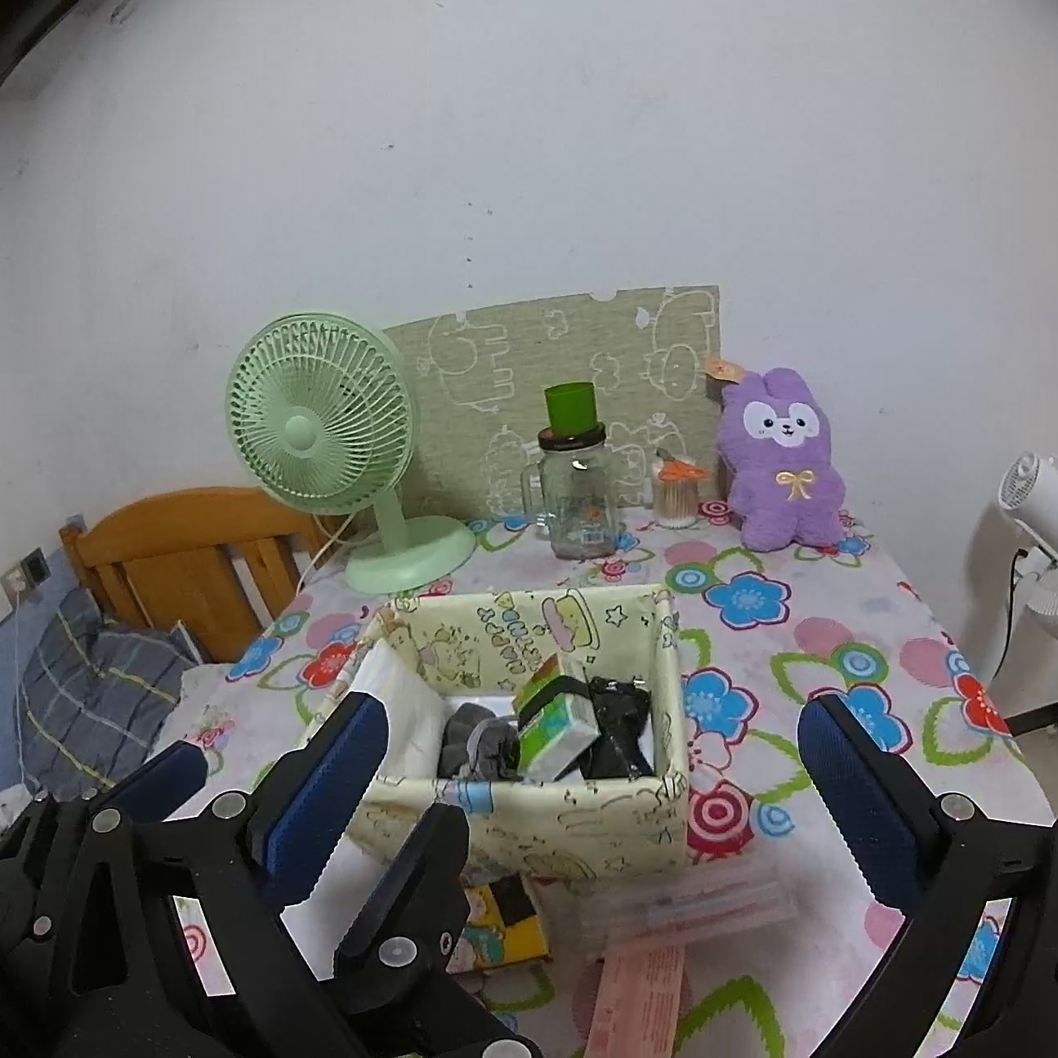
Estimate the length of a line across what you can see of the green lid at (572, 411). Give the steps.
Actual size ≈ 5.3 cm
Endpoints: (567, 383), (576, 435)
Apparent size = sqrt((576 - 567)^2 + (435 - 383)^2) = 53 px
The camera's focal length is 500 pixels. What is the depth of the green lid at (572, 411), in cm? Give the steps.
Distance = focal length * actual size / apparent size = 500 * 5.3 / 53 = 50.0 cm
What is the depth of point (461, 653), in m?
0.340
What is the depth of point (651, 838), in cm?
20.7
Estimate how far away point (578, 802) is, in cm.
18.9
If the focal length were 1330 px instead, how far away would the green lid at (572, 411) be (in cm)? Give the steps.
Distance = focal length * actual size / apparent size = 1330 * 5.3 / 53 = 133.0 cm
